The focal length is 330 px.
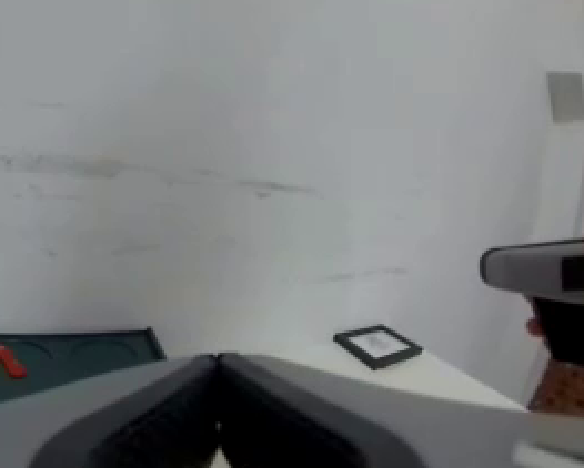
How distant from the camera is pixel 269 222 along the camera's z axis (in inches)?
19.57

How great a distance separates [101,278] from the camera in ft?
1.200

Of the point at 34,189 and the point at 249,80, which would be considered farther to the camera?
the point at 249,80

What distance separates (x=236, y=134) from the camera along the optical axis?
428 mm

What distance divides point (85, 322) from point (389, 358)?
1.687 ft

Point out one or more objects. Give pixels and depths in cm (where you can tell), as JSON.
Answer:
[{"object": "box", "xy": [45, 367], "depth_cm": 28.2}, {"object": "point", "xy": [216, 387]}]

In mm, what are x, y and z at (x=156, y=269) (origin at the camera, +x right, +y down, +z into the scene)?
(-172, 49, 408)

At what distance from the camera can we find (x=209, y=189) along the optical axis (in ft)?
1.395

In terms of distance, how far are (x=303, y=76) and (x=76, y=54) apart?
12.37 inches

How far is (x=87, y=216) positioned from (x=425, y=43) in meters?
0.697

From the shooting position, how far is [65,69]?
0.916 ft

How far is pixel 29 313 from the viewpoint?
32.0cm

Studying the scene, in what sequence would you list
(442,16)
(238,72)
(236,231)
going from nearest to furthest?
1. (238,72)
2. (236,231)
3. (442,16)

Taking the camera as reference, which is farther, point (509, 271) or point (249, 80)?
point (249, 80)

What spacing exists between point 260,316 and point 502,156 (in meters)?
0.883

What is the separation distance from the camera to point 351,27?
50.3cm

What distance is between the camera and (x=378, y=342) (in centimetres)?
66.5

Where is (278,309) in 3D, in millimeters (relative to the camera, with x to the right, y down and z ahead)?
(-20, 124, 553)
